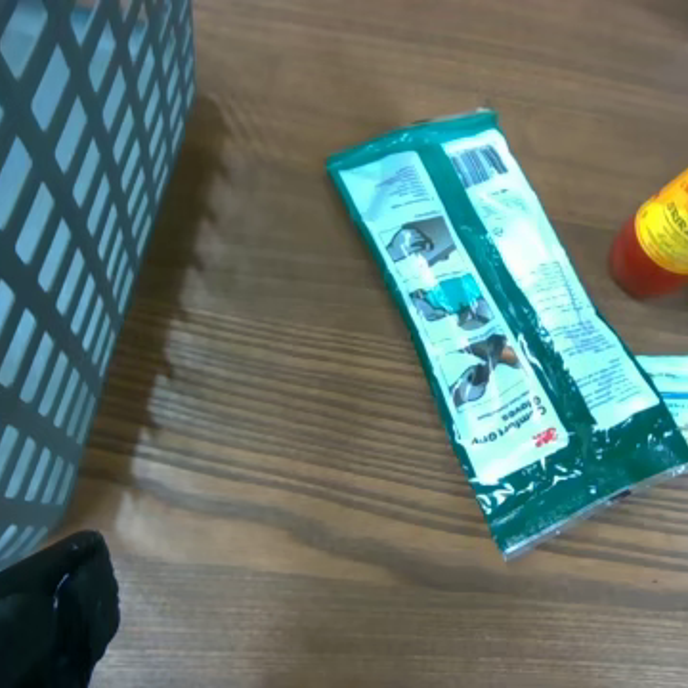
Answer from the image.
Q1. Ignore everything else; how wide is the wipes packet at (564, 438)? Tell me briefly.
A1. The width across the wipes packet at (564, 438) works out to 12.1 cm.

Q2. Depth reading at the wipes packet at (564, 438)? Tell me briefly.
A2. Relative to the camera, the wipes packet at (564, 438) sits at a depth of 37.4 cm.

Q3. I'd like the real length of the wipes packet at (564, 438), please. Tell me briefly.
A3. Measured end to end, the wipes packet at (564, 438) is approximately 29.4 cm.

